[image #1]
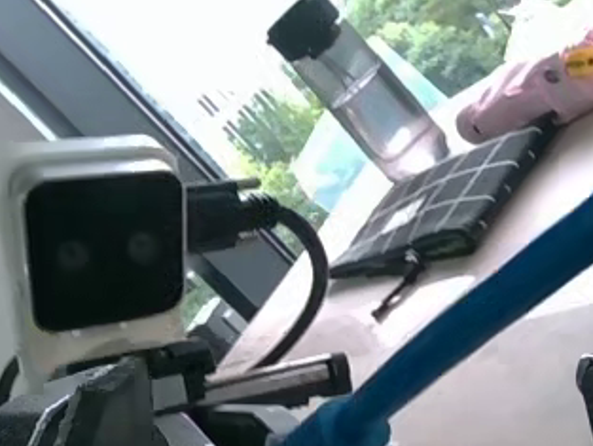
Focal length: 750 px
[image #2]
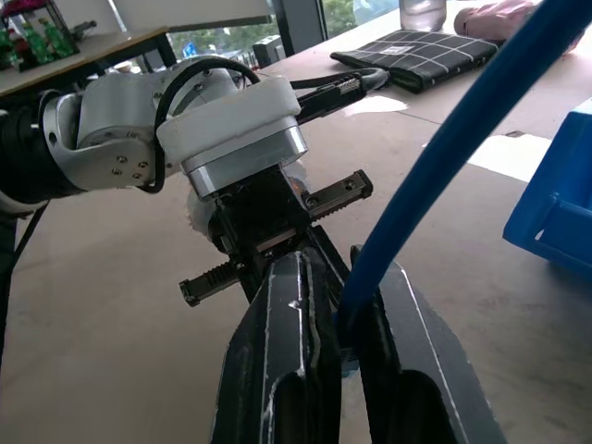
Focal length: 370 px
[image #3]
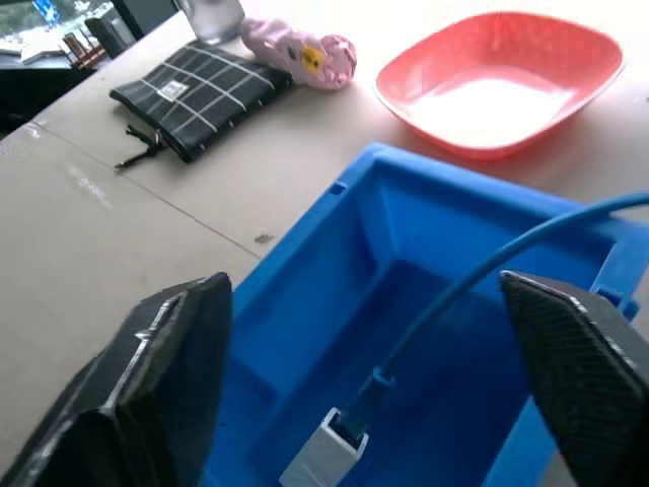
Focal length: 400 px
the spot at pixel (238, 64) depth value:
47 cm
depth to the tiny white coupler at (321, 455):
16 cm
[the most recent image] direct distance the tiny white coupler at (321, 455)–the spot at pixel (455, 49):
35 cm
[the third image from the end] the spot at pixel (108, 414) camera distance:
8 cm
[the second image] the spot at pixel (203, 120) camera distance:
12 cm
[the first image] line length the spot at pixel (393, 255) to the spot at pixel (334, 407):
49 cm
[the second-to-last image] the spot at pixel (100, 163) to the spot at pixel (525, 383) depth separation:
7 cm
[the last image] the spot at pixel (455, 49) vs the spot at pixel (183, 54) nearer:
the spot at pixel (455, 49)
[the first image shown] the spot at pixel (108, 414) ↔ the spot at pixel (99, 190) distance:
12 cm
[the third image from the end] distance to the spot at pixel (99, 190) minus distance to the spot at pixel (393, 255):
-40 cm
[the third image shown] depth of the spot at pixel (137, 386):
6 cm
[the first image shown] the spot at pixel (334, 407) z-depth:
11 cm
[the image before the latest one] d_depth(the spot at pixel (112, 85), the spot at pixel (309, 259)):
13 cm
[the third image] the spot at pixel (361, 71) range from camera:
42 cm
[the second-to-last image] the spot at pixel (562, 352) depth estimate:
16 cm
